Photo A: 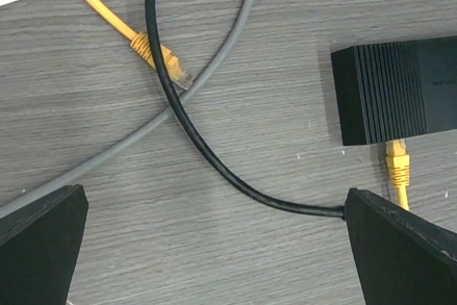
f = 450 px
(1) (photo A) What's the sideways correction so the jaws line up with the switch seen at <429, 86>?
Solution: Right 145 mm.
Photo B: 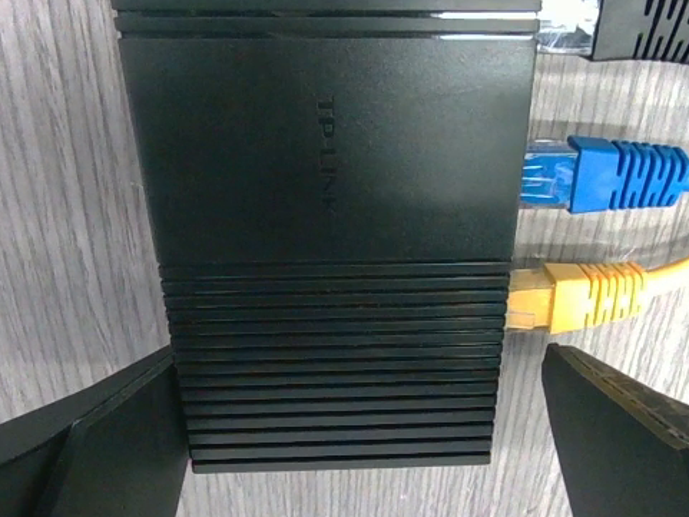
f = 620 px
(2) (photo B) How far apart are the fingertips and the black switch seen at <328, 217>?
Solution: 52 mm.
